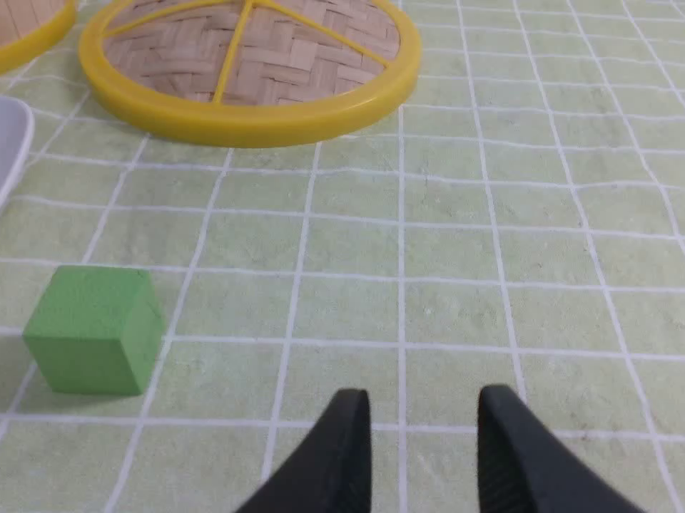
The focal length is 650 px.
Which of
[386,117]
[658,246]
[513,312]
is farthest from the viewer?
[386,117]

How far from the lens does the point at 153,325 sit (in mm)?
259

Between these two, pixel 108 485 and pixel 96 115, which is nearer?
pixel 108 485

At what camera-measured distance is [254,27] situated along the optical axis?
0.415 m

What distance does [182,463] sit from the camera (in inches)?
9.09

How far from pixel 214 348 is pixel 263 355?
2.1 cm

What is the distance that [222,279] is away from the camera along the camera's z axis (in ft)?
0.979

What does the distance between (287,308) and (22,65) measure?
0.914ft

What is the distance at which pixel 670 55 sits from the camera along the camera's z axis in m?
0.493

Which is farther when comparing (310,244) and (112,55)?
(112,55)

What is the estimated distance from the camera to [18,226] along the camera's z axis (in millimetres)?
321

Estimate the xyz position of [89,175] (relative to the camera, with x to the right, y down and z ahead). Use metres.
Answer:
(-0.133, -0.043, 0.352)

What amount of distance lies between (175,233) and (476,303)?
0.486 ft

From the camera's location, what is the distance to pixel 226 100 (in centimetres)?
37.8

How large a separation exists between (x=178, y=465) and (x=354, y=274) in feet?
0.379

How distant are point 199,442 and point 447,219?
0.168 metres

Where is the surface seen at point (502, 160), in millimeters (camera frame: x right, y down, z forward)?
(95, -57, 377)

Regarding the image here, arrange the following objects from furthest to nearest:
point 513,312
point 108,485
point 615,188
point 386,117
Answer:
point 386,117 → point 615,188 → point 513,312 → point 108,485

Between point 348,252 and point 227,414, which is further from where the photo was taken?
point 348,252

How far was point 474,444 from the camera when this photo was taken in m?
0.236

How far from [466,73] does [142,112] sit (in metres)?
0.222

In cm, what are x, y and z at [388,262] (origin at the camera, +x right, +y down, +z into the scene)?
(2.2, 0.3, 30.9)

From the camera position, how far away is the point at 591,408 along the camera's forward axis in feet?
0.328
